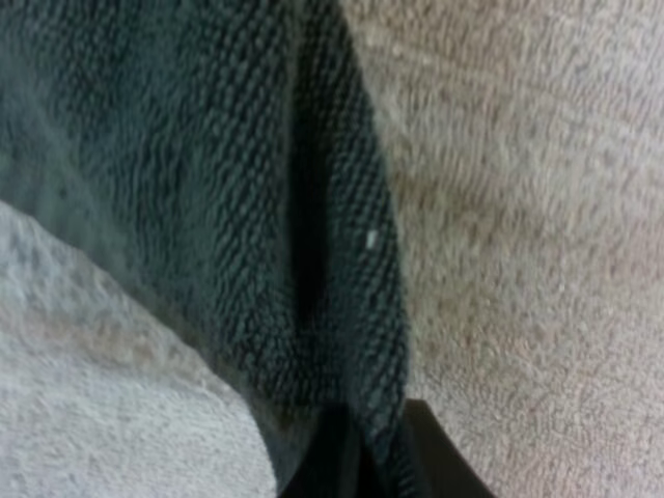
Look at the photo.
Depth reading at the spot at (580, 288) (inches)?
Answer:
In camera coordinates, the spot at (580, 288) has a depth of 7.3 inches.
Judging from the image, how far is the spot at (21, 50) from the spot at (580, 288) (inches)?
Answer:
Straight-line distance, the spot at (21, 50) to the spot at (580, 288): 6.1 inches.
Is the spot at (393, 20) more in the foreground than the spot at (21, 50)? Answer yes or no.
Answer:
no
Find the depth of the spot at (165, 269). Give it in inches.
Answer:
The spot at (165, 269) has a depth from the camera of 5.6 inches.
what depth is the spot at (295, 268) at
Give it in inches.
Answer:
Measured from the camera, the spot at (295, 268) is 5.1 inches away.
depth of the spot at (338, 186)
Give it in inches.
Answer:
Along the camera's viewing axis, the spot at (338, 186) is 4.6 inches out.
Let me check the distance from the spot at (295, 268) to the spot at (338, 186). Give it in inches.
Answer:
The spot at (338, 186) lies at a distance from the spot at (295, 268) of about 0.8 inches.
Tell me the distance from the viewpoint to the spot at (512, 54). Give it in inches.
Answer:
Seen from the camera, the spot at (512, 54) lies at a depth of 6.2 inches.
